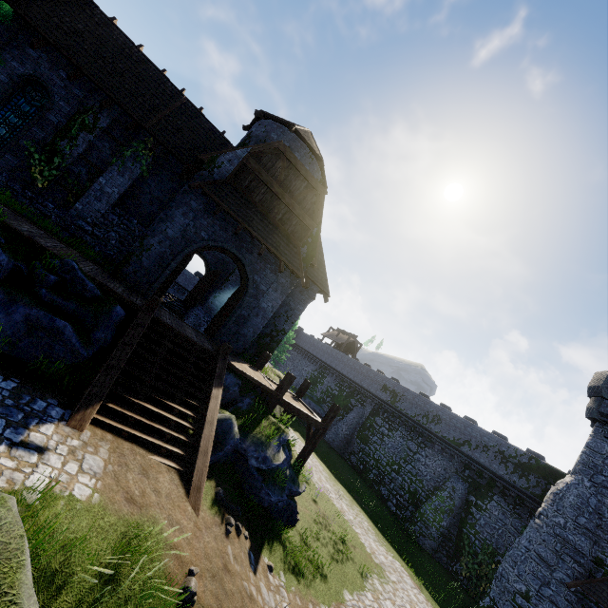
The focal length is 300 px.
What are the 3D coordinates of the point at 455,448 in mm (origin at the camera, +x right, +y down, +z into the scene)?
(13115, 12540, 26312)

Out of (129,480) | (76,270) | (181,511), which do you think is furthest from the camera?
(76,270)

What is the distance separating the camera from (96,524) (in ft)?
15.7

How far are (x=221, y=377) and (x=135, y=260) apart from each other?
5852 mm

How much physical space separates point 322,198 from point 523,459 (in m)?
24.0

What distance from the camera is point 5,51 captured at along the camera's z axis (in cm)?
1160

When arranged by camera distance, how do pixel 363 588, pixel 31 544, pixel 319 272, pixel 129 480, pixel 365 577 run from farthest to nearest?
pixel 319 272 → pixel 365 577 → pixel 363 588 → pixel 129 480 → pixel 31 544

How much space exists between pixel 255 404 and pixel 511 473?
22.1 metres

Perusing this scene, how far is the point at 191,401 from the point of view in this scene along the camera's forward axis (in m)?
8.94

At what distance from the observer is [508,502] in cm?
2194

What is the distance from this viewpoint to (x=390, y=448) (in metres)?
31.0

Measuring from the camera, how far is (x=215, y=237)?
13.1 meters

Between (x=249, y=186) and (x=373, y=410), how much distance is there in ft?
98.5

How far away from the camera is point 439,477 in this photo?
2628cm

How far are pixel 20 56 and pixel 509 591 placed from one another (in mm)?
33931

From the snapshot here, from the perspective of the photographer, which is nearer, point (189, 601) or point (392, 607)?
point (189, 601)

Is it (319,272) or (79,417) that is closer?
(79,417)

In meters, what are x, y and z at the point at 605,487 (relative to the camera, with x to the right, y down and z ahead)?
(16.94, 10.33, 17.08)

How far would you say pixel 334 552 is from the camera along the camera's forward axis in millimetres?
12969

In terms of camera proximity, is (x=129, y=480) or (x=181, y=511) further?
(x=181, y=511)

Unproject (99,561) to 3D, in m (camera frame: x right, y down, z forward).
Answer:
(-2.91, 3.66, 4.32)

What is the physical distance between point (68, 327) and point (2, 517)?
483 centimetres

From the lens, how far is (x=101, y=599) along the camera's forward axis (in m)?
4.22
